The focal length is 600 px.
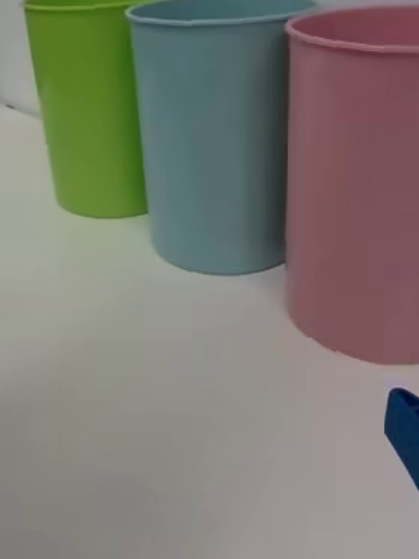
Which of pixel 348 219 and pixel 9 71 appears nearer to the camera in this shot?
pixel 348 219

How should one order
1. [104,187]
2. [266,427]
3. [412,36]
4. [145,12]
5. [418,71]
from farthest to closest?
1. [104,187]
2. [145,12]
3. [412,36]
4. [266,427]
5. [418,71]

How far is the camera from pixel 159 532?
1.070ft

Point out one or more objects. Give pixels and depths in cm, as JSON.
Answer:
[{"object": "pink bin", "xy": [401, 195], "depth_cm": 37.2}, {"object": "light blue bin", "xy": [214, 152], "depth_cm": 47.9}]

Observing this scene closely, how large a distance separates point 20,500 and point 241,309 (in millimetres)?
233

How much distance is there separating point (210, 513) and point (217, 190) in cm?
26.0

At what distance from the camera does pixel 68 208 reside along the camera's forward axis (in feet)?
2.171

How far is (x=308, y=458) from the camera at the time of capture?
0.369 meters

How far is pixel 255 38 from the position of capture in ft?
1.405

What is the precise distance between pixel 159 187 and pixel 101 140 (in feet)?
0.359

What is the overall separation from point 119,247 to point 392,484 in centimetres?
34.1

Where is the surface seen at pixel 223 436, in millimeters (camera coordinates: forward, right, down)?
(384, 8, 99)

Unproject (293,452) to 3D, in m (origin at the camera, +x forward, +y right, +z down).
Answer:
(0.372, 0.050, 0.105)

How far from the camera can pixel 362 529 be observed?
0.329m

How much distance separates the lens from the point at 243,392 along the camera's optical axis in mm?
417

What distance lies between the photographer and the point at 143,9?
520 mm

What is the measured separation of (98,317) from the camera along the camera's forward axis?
0.493 metres

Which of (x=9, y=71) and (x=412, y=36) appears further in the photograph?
(x=9, y=71)
